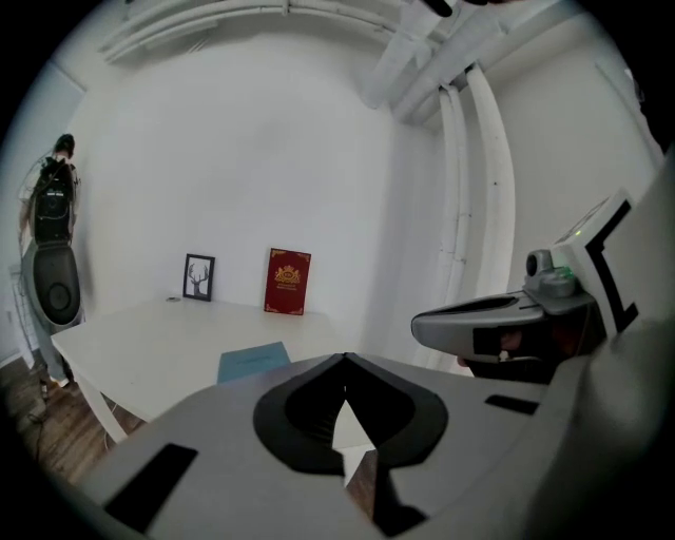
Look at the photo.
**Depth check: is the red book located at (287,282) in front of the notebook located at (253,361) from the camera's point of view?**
no

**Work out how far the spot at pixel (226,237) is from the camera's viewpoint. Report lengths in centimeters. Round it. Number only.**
62

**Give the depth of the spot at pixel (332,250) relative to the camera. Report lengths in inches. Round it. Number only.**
29

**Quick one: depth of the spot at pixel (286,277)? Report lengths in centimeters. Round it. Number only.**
65

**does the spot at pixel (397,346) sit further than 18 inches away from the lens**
yes

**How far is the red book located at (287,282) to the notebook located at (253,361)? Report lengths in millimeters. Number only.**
387

